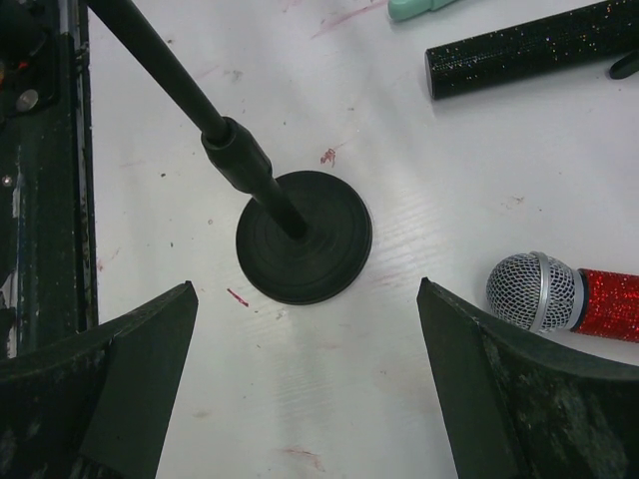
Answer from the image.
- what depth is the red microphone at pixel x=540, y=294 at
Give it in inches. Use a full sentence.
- From where the picture was taken, the red microphone at pixel x=540, y=294 is about 8.6 inches away.
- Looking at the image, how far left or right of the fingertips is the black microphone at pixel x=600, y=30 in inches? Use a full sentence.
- The left/right gap between the gripper fingers and the black microphone at pixel x=600, y=30 measures 8.2 inches to the right.
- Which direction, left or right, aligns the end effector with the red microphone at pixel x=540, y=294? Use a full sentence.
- To bring the tool in line with the red microphone at pixel x=540, y=294, nudge it right.
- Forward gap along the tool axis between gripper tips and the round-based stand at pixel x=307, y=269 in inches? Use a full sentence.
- Moving straight along its axis, the tool tip reaches the level of the round-based stand at pixel x=307, y=269 after 3.7 inches.
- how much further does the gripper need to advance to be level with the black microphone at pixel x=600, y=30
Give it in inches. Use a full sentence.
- Depth-wise, along the approach, the black microphone at pixel x=600, y=30 lies in front of the fingers by 8.4 inches.
